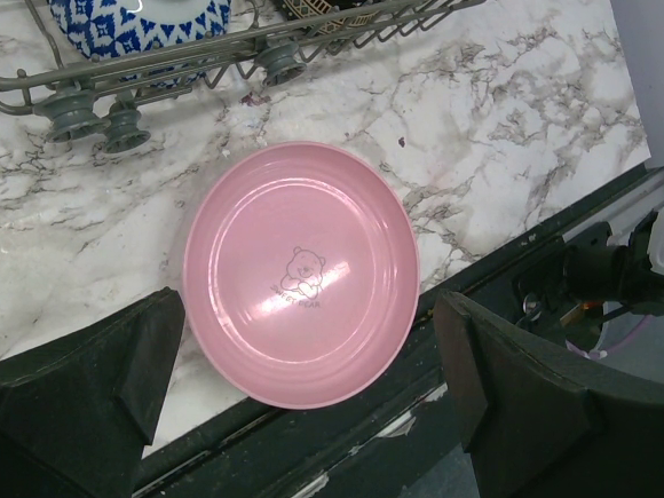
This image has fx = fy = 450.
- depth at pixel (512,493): 9.4 centimetres
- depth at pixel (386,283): 39.1 centimetres
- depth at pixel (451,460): 42.9 centimetres
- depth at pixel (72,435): 8.8 centimetres
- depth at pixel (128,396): 11.2 centimetres
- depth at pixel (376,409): 39.3 centimetres
